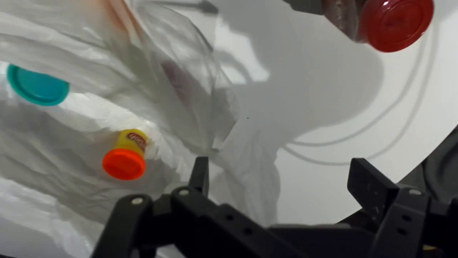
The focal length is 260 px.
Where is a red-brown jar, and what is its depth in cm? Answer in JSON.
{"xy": [387, 23], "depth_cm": 18.8}
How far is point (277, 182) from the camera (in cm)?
45.6
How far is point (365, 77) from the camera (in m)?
0.332
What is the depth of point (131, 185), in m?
0.417
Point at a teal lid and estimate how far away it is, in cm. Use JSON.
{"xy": [42, 89], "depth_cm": 25.8}
